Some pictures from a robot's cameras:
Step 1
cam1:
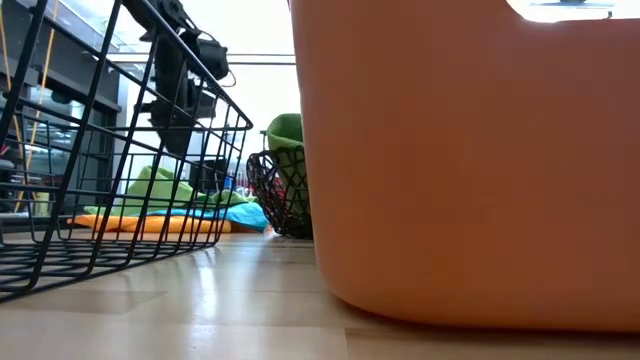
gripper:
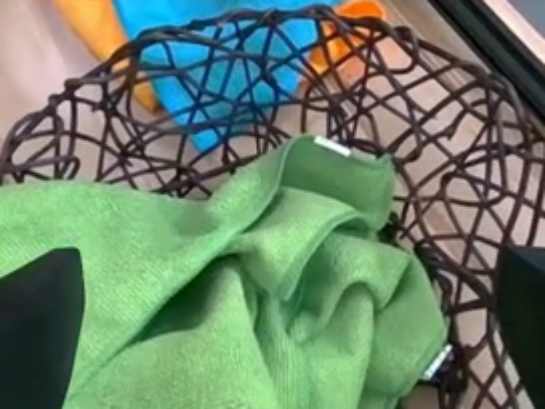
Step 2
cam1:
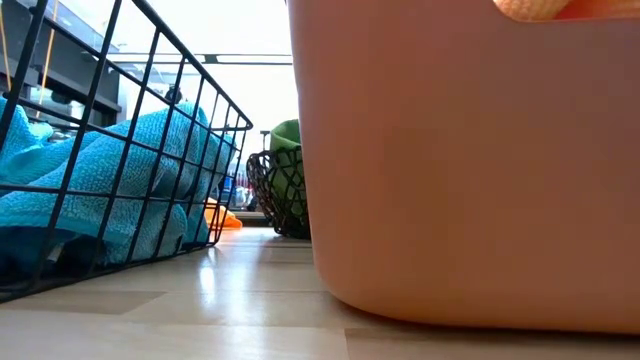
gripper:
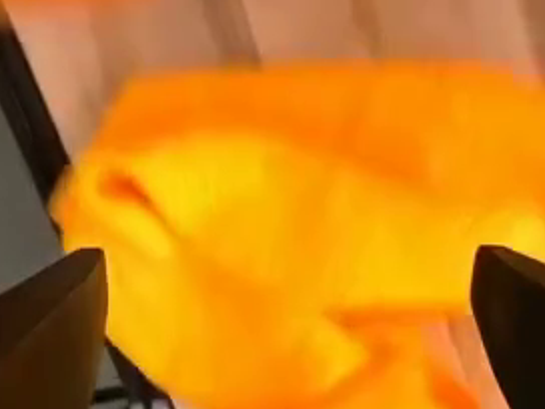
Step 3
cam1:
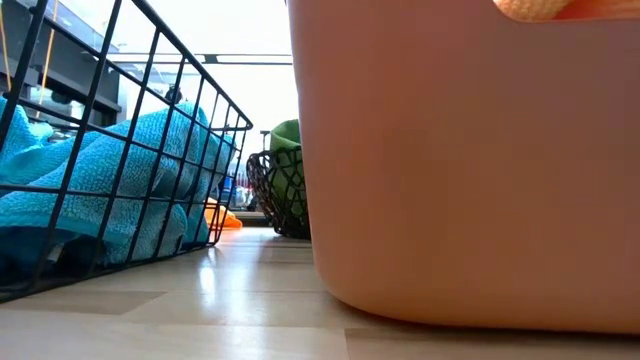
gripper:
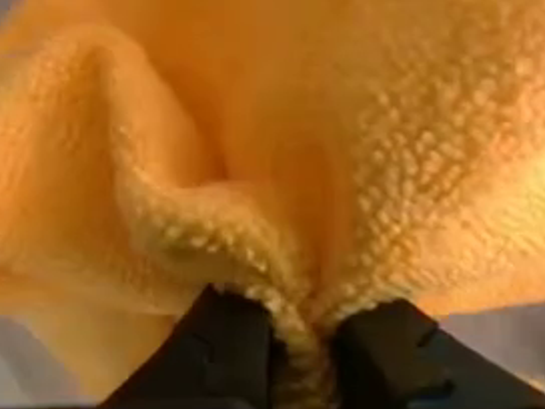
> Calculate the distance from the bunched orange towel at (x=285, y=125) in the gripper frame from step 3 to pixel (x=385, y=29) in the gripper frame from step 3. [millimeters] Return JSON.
{"result_mm": 20}
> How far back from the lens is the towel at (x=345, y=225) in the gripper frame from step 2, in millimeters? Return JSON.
{"result_mm": 218}
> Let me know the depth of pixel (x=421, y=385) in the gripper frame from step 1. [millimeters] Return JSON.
{"result_mm": 360}
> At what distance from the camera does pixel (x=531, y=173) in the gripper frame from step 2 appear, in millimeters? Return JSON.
{"result_mm": 215}
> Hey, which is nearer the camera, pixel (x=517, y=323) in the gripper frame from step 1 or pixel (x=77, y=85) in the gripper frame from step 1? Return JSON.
{"result": "pixel (x=517, y=323) in the gripper frame from step 1"}
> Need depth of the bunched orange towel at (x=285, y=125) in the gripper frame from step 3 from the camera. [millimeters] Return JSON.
{"result_mm": 98}
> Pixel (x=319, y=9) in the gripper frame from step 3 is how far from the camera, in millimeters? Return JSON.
{"result_mm": 99}
